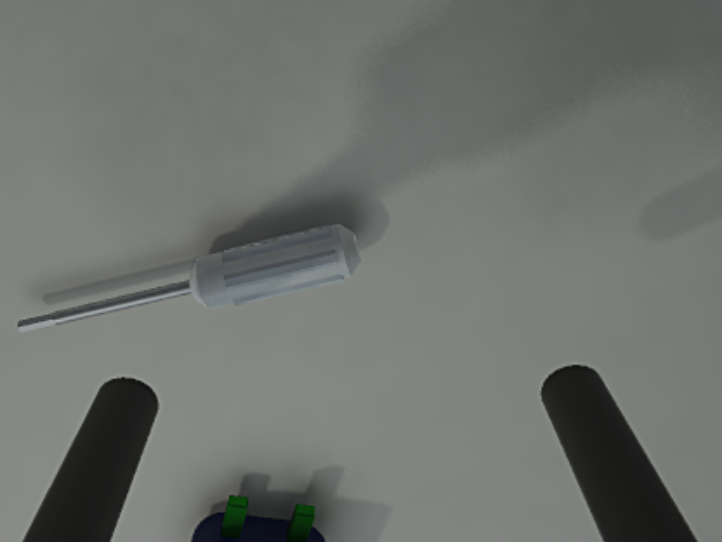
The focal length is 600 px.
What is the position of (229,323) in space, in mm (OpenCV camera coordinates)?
(-37, 14, 170)

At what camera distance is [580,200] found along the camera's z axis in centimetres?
15.6

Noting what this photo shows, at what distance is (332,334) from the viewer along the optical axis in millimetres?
175

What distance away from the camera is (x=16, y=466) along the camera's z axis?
19.6 centimetres

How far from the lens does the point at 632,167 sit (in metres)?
0.15

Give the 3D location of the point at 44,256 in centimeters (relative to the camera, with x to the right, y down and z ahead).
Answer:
(-8.3, -0.4, 15.3)

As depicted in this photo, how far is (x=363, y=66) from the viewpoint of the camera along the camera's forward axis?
0.13 meters

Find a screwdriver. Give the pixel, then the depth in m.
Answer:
(240, 275), 0.145 m

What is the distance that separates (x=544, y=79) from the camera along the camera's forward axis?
5.36 inches

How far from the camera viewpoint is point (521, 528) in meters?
0.23

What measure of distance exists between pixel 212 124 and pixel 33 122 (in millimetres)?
41

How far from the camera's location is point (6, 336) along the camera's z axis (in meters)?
0.17
